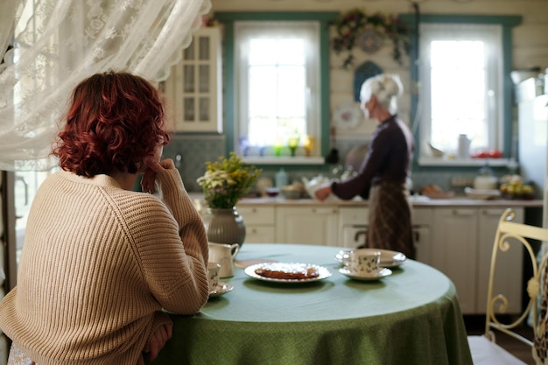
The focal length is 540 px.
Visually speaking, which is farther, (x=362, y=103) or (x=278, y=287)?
(x=362, y=103)

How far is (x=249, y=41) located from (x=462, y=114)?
216 cm

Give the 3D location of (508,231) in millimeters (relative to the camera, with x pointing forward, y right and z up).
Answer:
(2311, 1009, -211)

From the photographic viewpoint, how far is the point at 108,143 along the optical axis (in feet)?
4.02

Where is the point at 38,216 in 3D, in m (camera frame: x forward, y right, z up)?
(1.29, -0.57, -0.08)

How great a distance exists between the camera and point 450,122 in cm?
513

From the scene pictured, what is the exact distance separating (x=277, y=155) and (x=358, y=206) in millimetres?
1132

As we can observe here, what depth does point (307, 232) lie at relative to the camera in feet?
14.3

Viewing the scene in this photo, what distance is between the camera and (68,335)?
119cm

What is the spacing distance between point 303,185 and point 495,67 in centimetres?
214

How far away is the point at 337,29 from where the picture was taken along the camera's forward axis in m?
4.96

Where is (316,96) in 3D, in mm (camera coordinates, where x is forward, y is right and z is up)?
(5074, 402, 812)

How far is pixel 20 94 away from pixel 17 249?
39.0 inches

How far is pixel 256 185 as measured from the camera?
5.02 metres

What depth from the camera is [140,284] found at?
1228mm

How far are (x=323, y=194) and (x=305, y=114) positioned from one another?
137 cm

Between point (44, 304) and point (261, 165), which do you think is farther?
point (261, 165)

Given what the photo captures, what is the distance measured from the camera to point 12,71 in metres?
1.58

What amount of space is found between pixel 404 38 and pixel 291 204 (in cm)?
196

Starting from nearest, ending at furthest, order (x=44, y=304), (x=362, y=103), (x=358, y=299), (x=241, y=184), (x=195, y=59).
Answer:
(x=44, y=304)
(x=358, y=299)
(x=241, y=184)
(x=362, y=103)
(x=195, y=59)

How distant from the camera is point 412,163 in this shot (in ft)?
16.6

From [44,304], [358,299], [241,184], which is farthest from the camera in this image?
[241,184]
